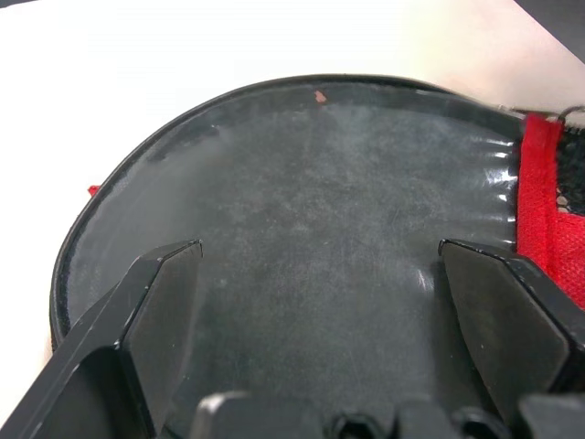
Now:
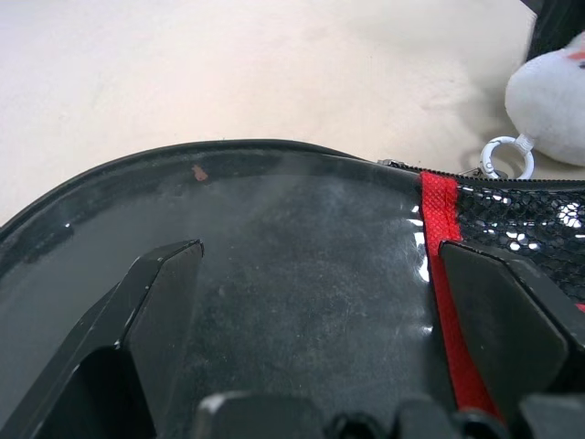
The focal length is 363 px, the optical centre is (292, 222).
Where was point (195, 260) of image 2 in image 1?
on the gripper
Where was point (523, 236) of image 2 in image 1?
hidden
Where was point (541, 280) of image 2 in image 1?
on the gripper
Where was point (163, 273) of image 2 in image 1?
on the gripper
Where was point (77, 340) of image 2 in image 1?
on the gripper
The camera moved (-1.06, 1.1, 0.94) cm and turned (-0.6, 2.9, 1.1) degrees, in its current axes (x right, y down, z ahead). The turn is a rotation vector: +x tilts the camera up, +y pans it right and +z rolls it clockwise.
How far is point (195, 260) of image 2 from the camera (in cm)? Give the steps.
Match in image 1: it moves with the camera, so can't triangulate
Estimated depth ~ 10.4 cm
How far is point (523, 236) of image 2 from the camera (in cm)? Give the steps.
Match in image 1: hidden, so can't triangulate
Estimated depth ~ 10.8 cm
